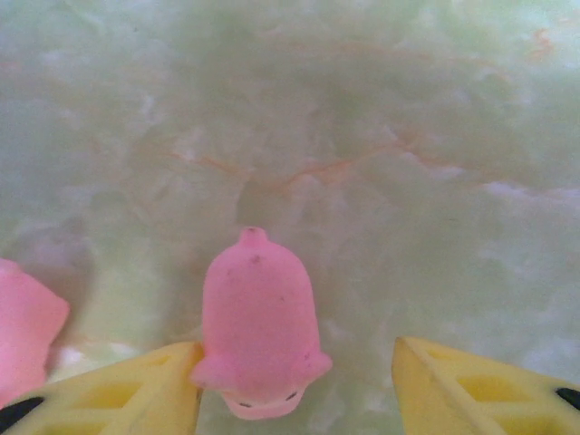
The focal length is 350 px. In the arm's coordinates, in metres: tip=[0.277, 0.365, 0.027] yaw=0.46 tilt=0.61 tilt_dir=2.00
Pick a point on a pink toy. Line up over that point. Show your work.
Pink toy: at (265, 357)
Going straight down, the gripper lands at: (299, 356)
Error right in the picture: about -0.007 m
Error up in the picture: about 0.004 m
Picture right, in the arm's axes = (cos(yaw), sin(yaw)) = (cos(0.46), sin(0.46)) = (0.896, 0.444)
Picture up, in the arm's axes = (-sin(yaw), cos(yaw)) = (-0.444, 0.896)
Move = error right * picture right + error up * picture up = -0.007 * (0.896, 0.444) + 0.004 * (-0.444, 0.896) = (-0.008, 0.000) m
New position = tip + move = (0.277, 0.365) + (-0.008, 0.000) = (0.269, 0.365) m
Length of the move = sqrt((-0.008)^2 + 0.000^2) = 0.008 m
Already lined up (within 0.02 m)? 0.008 < 0.02, so yes
